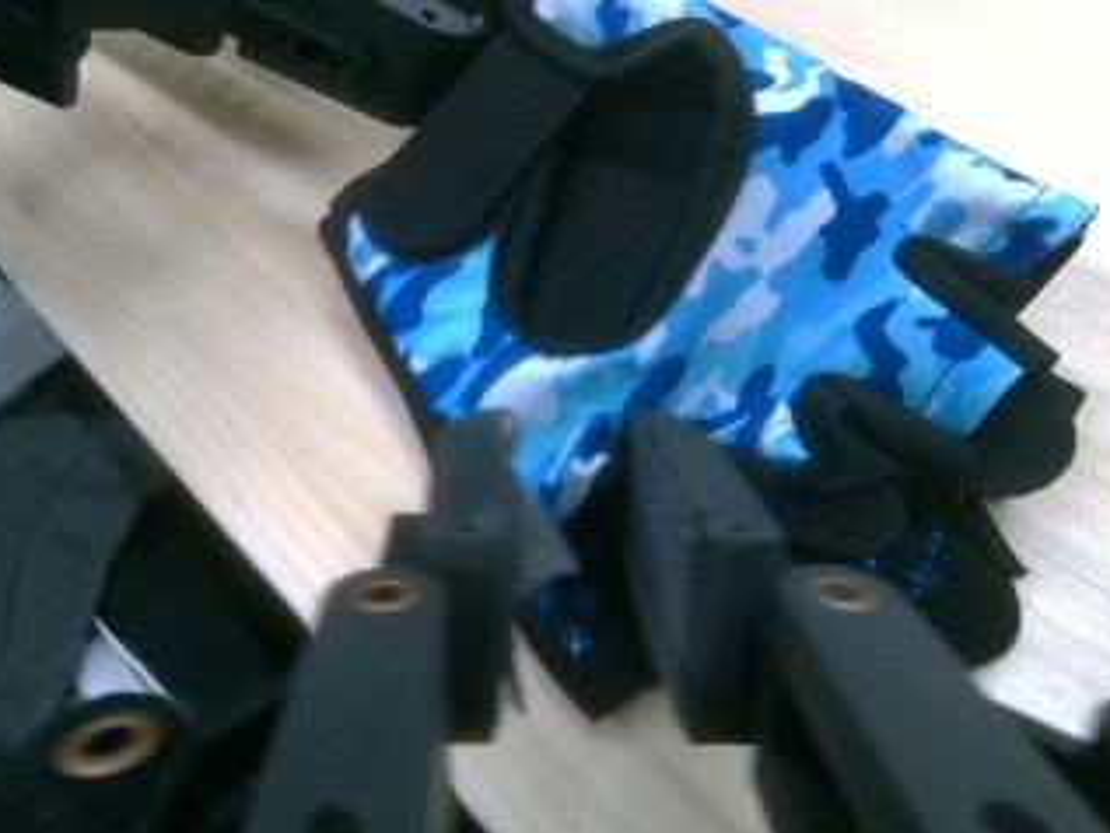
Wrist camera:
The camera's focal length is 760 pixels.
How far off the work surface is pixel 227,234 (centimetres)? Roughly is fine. Roughly 0 centimeters
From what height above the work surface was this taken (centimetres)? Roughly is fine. Roughly 13 centimeters
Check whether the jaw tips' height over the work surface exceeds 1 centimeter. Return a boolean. True
